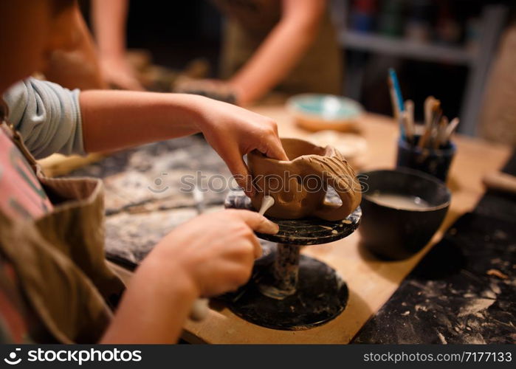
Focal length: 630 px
From end to end, how long is the small clay piece?
A. 43.6 cm
B. 22.7 cm
C. 11.8 cm

C

How broad is the black bowl?
A. 7.1 cm
B. 11.9 cm

B

How far is it from the black bowl near column 401, row 221 over to the paintbrush near column 396, row 97?
A. 6.8 cm
B. 26.4 cm
C. 13.4 cm
D. 52.2 cm

B

How long is the teal glazed plate physically?
A. 9.2 cm
B. 15.0 cm
C. 5.6 cm

B

Is the teal glazed plate farther from the camera than the black bowl, or is it the other way around?
A. the black bowl
B. the teal glazed plate

B

